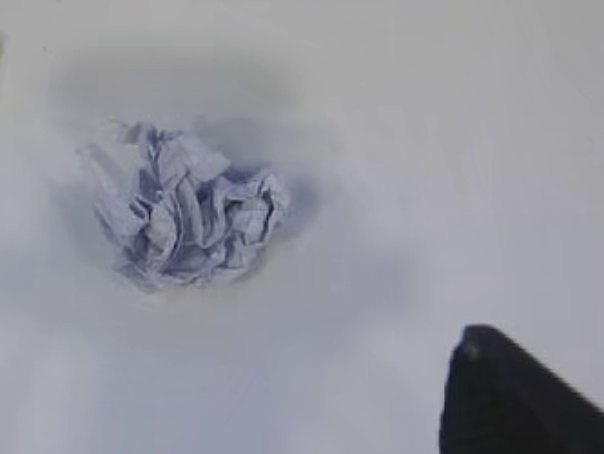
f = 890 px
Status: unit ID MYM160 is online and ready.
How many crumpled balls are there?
One
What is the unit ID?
MYM160
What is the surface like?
A plain, whitish surface
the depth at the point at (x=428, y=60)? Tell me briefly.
38.4 centimetres from the camera.
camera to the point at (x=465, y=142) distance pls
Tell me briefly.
It's roughly 37.4 centimetres from the lens.
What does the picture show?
A crumpled piece of paper lies on a plain whitish surface, with a dark gripper tip at the lower right.
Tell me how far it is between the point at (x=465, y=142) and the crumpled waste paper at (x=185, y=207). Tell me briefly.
roughly 12.3 centimetres
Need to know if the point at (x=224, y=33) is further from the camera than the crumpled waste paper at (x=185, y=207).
yes
